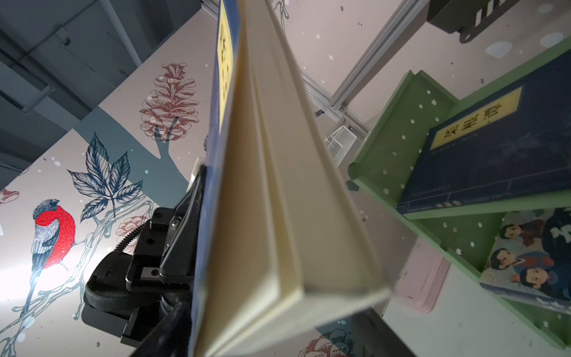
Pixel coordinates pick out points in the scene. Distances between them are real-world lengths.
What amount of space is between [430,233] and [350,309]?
11.10 inches

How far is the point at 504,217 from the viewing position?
1.077ft

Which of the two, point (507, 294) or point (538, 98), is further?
point (507, 294)

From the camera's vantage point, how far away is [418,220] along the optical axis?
30.4 centimetres

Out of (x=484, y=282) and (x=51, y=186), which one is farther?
(x=51, y=186)

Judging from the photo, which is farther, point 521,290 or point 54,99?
point 54,99

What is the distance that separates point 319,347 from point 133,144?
0.724 meters

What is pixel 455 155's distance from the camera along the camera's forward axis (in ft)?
0.835

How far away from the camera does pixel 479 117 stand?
25.6 cm

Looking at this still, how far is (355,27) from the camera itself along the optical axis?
21.83 inches

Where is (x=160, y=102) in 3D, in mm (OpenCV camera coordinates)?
(-368, -207, 644)

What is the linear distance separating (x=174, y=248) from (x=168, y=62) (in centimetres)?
68.8

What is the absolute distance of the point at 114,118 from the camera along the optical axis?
0.605 m

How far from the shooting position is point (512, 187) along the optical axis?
179 mm

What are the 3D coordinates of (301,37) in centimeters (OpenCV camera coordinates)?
(4.2, -37.6, 65.5)

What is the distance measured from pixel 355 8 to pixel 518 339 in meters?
0.635

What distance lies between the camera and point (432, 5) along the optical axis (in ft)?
1.098
